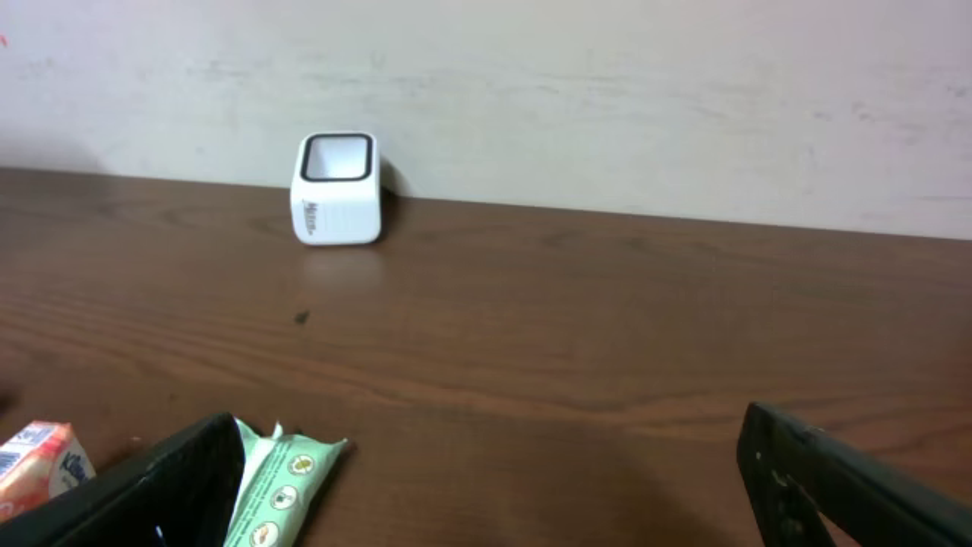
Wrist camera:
Q: Could you estimate how far the green packet is from the gripper's fingertips in each direction? Please give signed x, y, z in centimetres, where the axes are x right, y down, z forward.
A: (-10.0, 6.4, 16.0)
Q: Where does the white barcode scanner lie, in centimetres, relative to the point between the gripper's closed fingertips? Use camera axes x right, y down, z forward.
A: (-14.3, -11.8, 39.2)
